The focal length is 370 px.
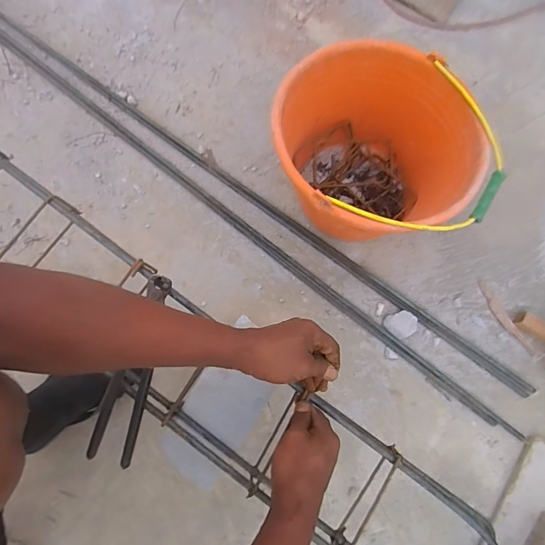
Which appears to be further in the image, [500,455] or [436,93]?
[500,455]

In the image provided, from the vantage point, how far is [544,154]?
2.467ft

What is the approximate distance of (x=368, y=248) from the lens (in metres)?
0.720

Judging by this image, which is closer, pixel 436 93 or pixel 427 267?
pixel 436 93

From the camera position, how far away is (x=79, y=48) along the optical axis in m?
0.837

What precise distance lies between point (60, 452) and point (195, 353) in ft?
1.630

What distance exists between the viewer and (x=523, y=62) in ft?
2.636

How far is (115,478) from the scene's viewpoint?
63.9 centimetres

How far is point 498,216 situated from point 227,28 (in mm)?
704

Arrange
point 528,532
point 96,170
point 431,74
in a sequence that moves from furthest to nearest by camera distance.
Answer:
point 96,170 → point 528,532 → point 431,74

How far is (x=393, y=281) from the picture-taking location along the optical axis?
2.348 ft

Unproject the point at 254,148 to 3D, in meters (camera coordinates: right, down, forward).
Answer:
(-0.037, -0.260, 0.771)

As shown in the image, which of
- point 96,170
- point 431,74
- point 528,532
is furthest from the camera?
point 96,170

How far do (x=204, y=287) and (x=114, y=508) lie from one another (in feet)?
1.344

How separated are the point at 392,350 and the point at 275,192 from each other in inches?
15.04

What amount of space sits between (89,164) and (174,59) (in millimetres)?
302

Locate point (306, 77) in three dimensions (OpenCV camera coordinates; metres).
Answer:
(0.054, -0.306, 0.577)

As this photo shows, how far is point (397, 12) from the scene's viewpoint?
32.45 inches

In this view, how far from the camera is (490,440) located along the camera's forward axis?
653 millimetres

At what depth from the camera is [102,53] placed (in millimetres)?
835

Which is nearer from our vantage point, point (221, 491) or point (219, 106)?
point (221, 491)

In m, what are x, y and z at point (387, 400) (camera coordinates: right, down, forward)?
(0.207, 0.229, 0.661)

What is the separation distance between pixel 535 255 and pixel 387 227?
0.419m
